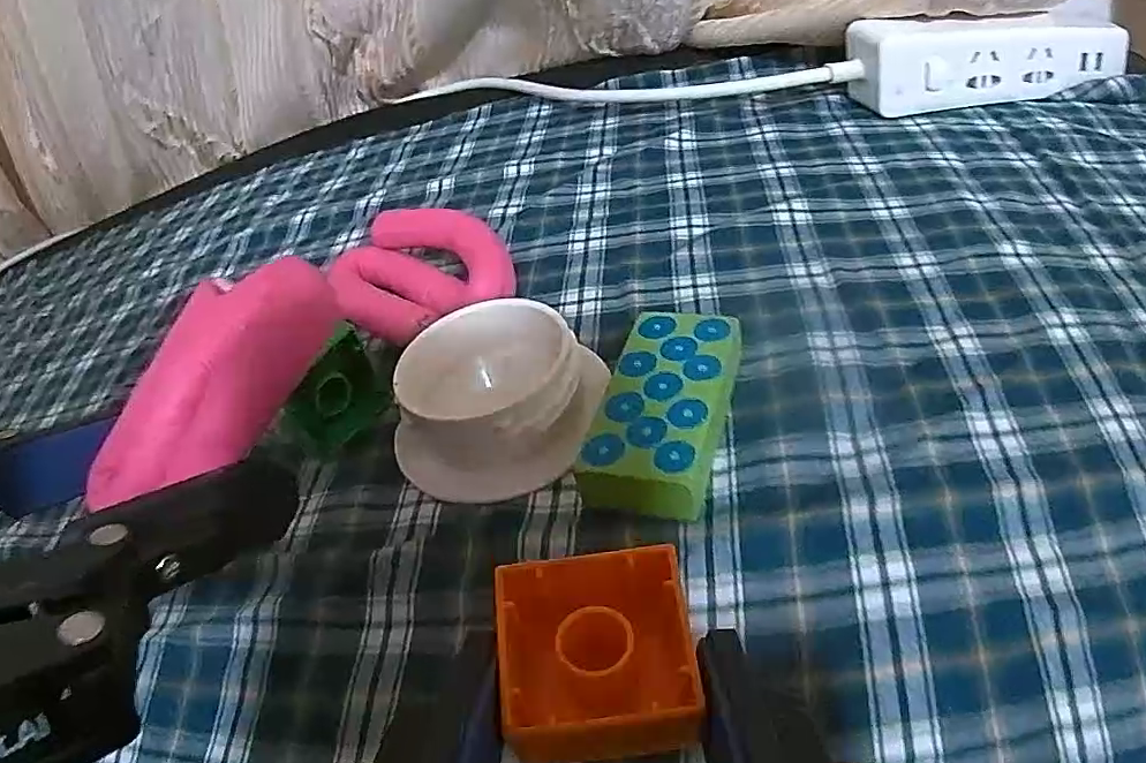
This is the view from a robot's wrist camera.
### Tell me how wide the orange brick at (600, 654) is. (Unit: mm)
Best guess: 31 mm.

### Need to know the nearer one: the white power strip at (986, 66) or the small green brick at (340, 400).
The small green brick is the nearer one.

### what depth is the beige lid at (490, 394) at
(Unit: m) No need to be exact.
The beige lid at (490, 394) sits about 0.18 m away.

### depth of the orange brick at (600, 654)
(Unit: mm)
114 mm from the camera.

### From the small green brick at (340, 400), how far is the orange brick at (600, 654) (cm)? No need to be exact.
Roughly 13 cm in a straight line.

